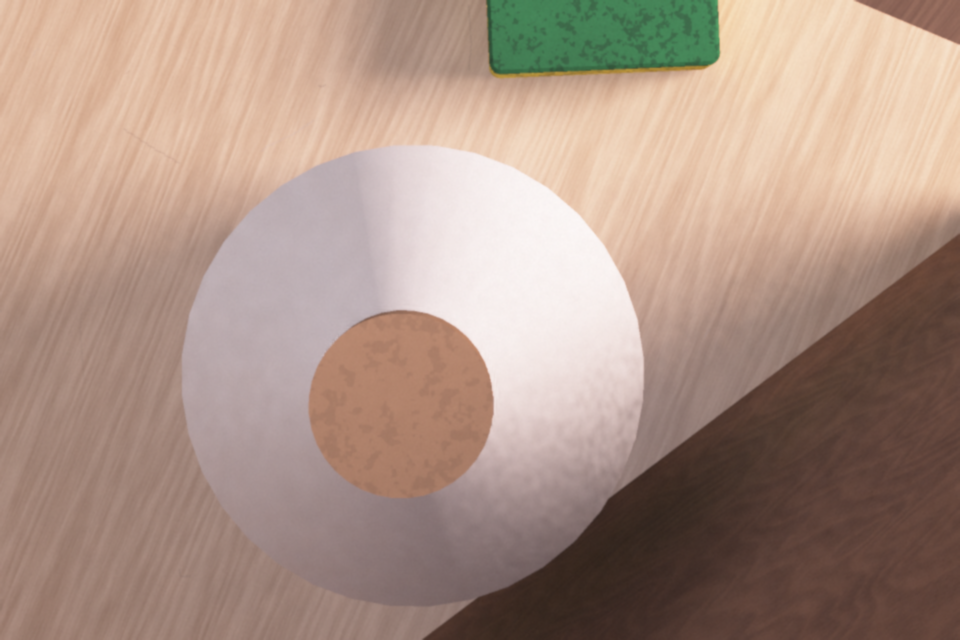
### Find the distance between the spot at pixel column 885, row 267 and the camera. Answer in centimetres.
76.1cm

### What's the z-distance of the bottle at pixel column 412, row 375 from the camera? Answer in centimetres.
45.1cm

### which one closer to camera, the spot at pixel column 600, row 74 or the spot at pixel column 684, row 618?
the spot at pixel column 684, row 618

